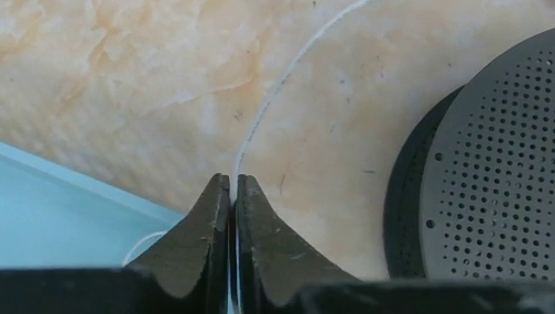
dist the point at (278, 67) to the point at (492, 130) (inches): 5.0
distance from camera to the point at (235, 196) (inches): 5.1
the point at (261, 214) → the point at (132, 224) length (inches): 7.1
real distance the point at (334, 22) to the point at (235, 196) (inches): 7.9
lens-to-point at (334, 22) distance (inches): 11.8
